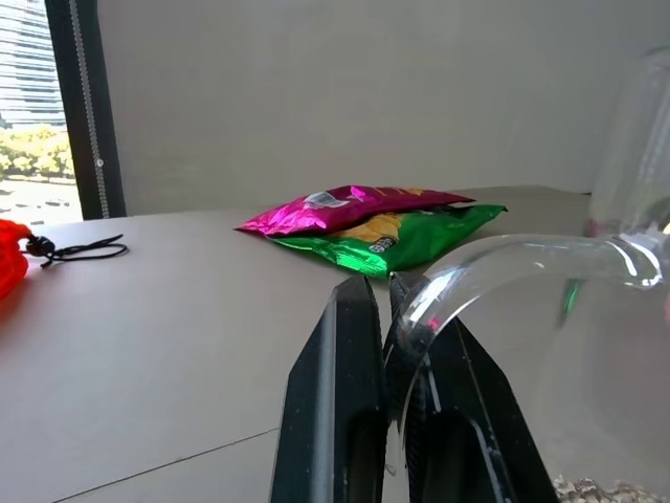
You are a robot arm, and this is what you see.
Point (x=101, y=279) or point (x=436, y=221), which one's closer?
Point (x=101, y=279).

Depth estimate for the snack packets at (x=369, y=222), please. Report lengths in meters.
Around 0.336 m.

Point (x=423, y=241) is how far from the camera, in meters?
Around 0.325 m.

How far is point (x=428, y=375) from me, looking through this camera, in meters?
Around 0.065 m.

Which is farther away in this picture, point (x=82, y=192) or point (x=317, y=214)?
Point (x=82, y=192).

